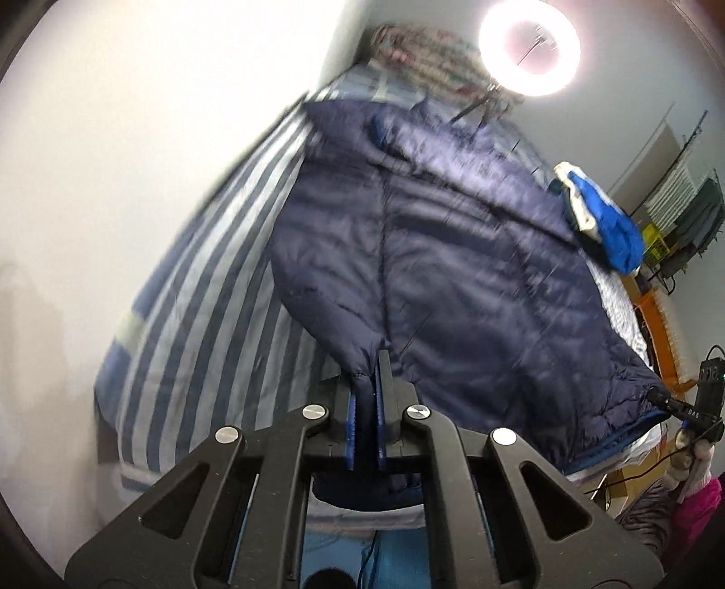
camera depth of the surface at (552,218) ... 47.2 cm
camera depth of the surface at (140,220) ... 16.0 cm
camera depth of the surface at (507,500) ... 4.1 cm
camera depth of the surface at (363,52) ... 88.7 cm
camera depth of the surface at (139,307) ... 17.2 cm
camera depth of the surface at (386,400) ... 8.1 cm
